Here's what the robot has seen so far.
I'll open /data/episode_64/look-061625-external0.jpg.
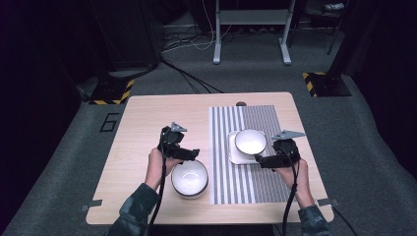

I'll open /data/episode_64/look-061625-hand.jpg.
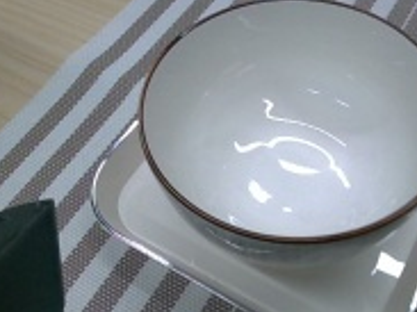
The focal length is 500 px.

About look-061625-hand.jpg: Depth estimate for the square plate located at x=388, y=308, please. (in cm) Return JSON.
{"estimate_cm": 19.8}
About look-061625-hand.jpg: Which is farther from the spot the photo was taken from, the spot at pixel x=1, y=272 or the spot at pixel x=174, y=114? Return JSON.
{"estimate": "spot at pixel x=174, y=114"}
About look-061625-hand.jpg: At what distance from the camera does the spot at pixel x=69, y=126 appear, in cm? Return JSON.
{"estimate_cm": 27.6}
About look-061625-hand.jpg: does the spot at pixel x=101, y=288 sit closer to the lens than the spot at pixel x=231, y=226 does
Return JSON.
{"estimate": false}
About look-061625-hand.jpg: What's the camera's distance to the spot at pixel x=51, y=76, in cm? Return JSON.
{"estimate_cm": 29.9}
